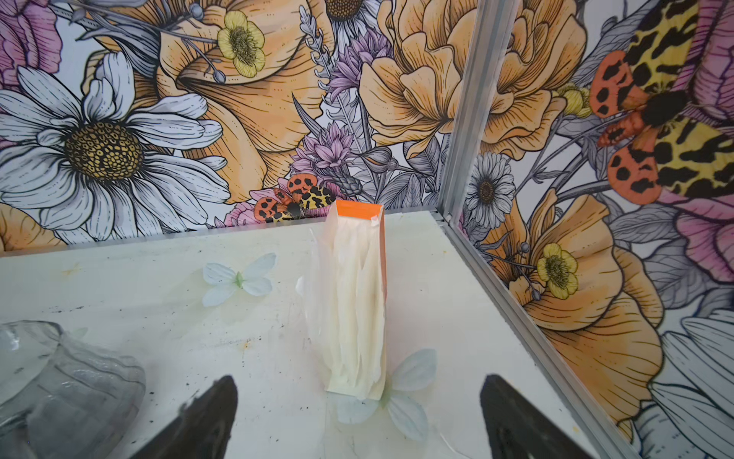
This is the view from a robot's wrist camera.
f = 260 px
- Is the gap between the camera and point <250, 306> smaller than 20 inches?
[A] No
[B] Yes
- [B]
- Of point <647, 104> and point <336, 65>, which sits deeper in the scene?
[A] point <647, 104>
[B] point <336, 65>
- [B]
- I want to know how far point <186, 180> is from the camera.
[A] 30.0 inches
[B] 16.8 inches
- [B]
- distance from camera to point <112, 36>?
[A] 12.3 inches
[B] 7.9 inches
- [A]
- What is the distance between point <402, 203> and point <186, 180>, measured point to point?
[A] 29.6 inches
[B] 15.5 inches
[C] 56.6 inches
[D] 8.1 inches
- [B]
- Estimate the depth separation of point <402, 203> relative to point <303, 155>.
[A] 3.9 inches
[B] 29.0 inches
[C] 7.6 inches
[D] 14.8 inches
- [A]
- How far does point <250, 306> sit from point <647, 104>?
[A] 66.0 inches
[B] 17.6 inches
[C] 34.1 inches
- [B]
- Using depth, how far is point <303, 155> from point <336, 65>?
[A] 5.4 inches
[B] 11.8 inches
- [A]
